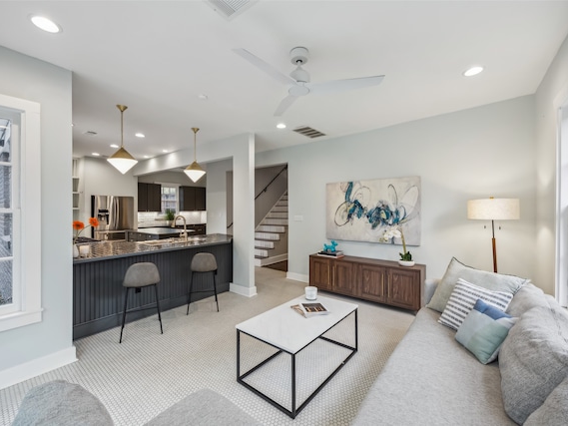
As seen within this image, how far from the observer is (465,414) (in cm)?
127

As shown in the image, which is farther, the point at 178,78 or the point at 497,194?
the point at 497,194

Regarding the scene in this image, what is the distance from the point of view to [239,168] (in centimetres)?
461

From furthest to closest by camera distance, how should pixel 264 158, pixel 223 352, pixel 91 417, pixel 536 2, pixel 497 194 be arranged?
pixel 264 158, pixel 497 194, pixel 223 352, pixel 536 2, pixel 91 417

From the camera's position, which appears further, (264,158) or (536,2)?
(264,158)

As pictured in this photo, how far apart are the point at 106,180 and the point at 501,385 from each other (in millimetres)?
8033

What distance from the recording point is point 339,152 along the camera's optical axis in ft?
15.9

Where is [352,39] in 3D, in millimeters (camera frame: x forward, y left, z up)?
(2112, -542, 1370)

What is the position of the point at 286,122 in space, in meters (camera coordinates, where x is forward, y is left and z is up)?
(4.02, -0.04, 1.37)

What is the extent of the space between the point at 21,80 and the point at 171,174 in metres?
6.42

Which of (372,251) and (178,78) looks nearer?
(178,78)

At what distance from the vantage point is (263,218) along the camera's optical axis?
26.6 ft

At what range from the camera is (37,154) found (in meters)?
2.25

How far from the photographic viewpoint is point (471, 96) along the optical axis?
3211 mm

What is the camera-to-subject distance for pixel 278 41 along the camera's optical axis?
2.13m

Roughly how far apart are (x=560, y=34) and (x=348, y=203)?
120 inches

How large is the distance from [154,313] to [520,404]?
3.82 meters

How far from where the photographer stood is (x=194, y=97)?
3.17m

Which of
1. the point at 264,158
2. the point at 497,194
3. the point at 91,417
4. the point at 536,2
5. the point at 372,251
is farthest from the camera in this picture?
the point at 264,158

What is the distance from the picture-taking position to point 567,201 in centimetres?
225

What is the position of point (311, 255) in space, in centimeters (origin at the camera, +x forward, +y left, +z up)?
(467, -49, -75)

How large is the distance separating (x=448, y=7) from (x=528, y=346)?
2.10 m

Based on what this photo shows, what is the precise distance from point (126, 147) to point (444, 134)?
5.83m
